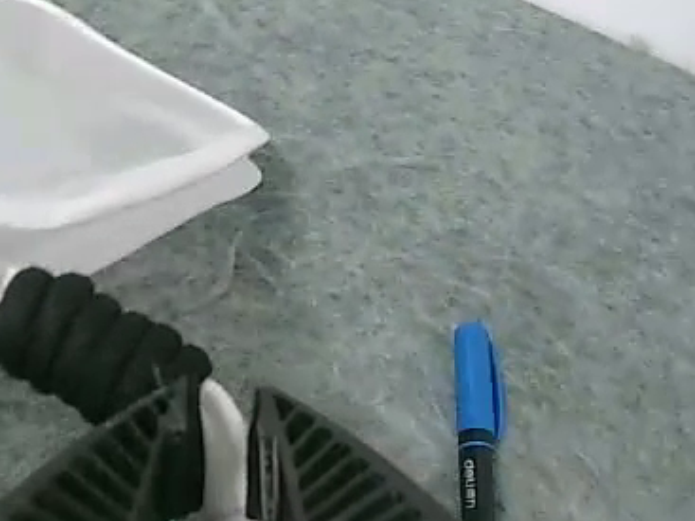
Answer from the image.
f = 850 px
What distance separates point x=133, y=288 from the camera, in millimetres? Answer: 306 mm.
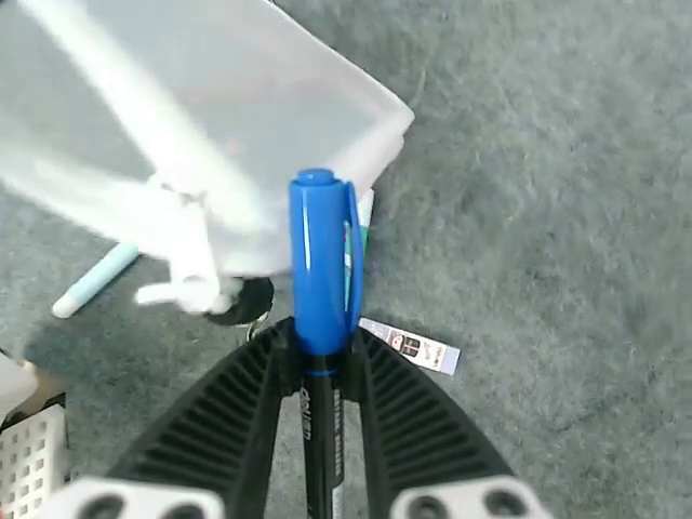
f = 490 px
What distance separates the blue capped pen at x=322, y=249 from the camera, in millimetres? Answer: 109 mm.
